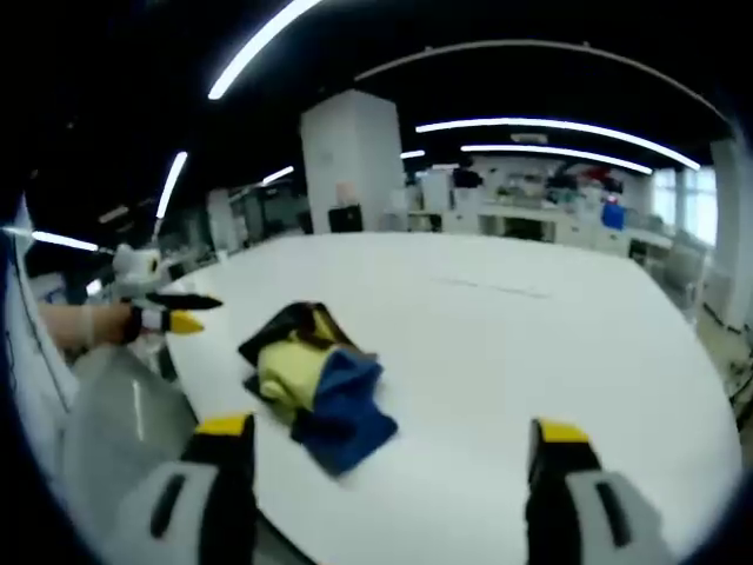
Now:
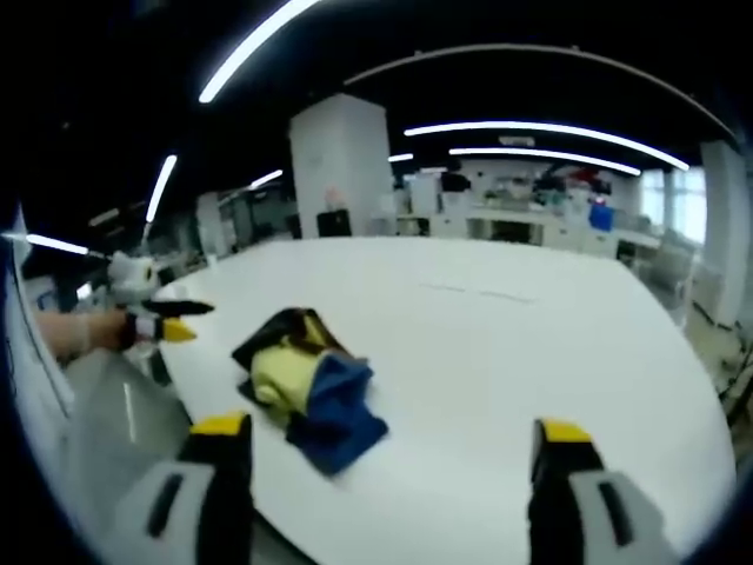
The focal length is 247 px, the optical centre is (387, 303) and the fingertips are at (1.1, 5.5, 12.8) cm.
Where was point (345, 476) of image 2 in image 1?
[350, 475]
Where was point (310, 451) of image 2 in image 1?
[315, 449]
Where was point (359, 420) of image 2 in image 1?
[366, 417]
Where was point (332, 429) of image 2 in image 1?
[338, 425]
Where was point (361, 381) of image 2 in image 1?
[370, 378]
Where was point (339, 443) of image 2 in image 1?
[345, 440]
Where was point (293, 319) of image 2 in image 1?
[302, 313]
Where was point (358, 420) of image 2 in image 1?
[365, 417]
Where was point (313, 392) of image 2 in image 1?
[320, 388]
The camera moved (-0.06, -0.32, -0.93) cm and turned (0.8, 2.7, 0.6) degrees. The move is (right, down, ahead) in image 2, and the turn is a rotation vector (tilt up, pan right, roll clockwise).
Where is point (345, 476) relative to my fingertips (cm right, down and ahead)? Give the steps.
Match in image 1: (350, 475)
Lens distortion: too large to triangulate
Estimated depth ≈ 19.5 cm
Right of the camera ≈ -4.1 cm
Down from the camera ≈ 16.7 cm
Offset = (right, down, depth) − fingertips = (-4.1, 16.7, 19.5) − (1.1, 5.5, 12.8) = (-5.2, 11.2, 6.7) cm
If I closed now, would that point be between the fingertips? no
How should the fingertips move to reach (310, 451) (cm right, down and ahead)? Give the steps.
Match in image 1: (315, 449)
Lens distortion: too large to triangulate
Estimated depth ≈ 21.5 cm
Right of the camera ≈ -8.1 cm
Down from the camera ≈ 15.3 cm
Offset = (right, down, depth) − fingertips = (-8.1, 15.3, 21.5) − (1.1, 5.5, 12.8) = (-9.2, 9.8, 8.7) cm
If I closed now, would that point be between the fingertips? no
